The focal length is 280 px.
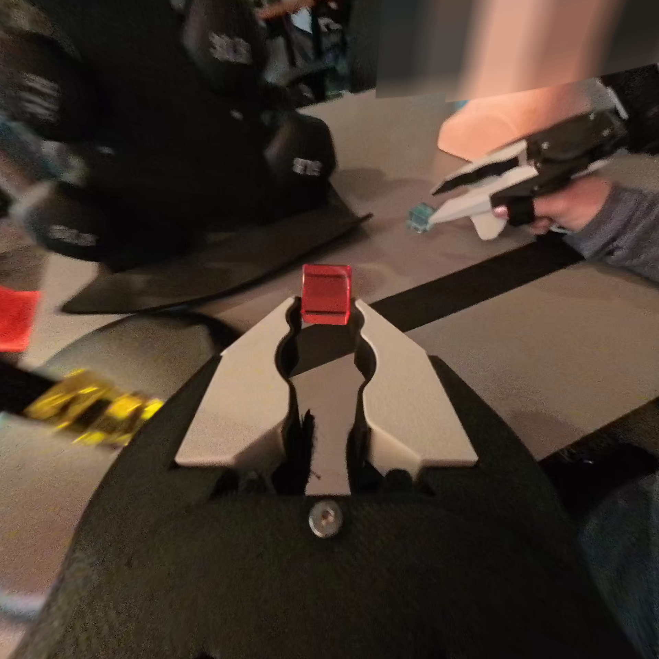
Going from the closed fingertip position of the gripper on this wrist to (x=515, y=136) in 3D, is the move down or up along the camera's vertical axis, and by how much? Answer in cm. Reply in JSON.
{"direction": "up", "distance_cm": 24.5}

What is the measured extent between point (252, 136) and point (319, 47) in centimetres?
261.9

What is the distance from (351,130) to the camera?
53.9 cm

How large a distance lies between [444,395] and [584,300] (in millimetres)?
306

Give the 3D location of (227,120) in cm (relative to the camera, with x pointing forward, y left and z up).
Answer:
(28.5, 10.6, 21.5)

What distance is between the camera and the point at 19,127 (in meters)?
0.228

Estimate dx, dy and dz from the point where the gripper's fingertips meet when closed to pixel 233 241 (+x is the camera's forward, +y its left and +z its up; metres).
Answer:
(0.223, 0.131, 0.105)

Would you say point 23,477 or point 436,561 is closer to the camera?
point 436,561

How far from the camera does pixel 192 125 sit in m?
0.277

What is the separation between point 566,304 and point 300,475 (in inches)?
11.98

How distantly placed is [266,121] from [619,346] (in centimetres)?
41.3

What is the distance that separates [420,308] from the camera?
29.4 cm

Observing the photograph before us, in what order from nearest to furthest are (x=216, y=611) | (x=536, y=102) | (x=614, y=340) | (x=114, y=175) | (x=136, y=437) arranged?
(x=216, y=611)
(x=136, y=437)
(x=614, y=340)
(x=114, y=175)
(x=536, y=102)

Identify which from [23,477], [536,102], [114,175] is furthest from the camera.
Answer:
[536,102]

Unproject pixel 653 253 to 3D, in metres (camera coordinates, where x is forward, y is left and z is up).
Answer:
(0.255, -0.299, 0.070)

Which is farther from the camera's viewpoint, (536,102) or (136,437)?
(536,102)

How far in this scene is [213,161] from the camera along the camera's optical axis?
0.308 m

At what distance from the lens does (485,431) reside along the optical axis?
0.070 metres

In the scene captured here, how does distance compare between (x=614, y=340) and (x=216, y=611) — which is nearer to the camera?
(x=216, y=611)

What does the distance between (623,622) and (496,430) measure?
0.792 feet

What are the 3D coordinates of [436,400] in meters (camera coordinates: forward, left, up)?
(0.079, -0.031, -0.020)

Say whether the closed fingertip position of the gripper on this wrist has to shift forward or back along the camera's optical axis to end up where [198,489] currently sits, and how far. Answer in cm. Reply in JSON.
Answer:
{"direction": "back", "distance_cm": 9.5}

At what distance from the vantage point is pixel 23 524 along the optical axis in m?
0.186

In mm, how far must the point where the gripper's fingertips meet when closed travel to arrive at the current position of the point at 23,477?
260

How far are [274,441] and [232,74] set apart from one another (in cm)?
30.6

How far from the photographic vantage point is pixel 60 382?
0.135m

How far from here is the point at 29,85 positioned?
19.8 cm
